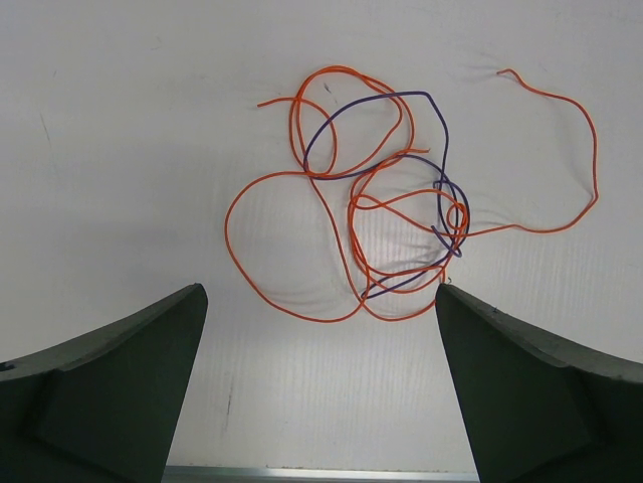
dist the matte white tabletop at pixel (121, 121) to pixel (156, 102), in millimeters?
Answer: Around 26 mm.
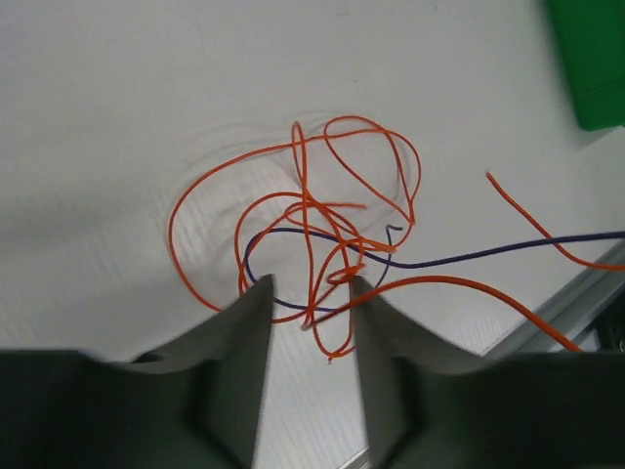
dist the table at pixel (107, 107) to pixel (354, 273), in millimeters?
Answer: Around 166 mm.
